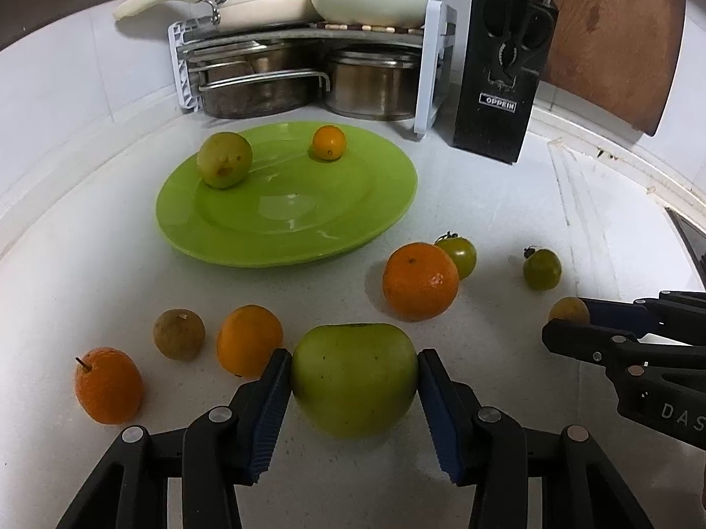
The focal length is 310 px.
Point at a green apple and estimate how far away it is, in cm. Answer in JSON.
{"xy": [354, 378], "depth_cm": 9.7}
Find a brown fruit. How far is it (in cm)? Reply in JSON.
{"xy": [179, 333], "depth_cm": 13.7}
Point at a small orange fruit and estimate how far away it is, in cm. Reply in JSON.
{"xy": [328, 141], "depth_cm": 26.5}
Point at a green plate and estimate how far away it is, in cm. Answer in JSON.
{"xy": [286, 232], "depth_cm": 21.0}
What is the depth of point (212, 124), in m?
0.38
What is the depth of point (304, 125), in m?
0.31
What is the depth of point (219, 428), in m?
0.07
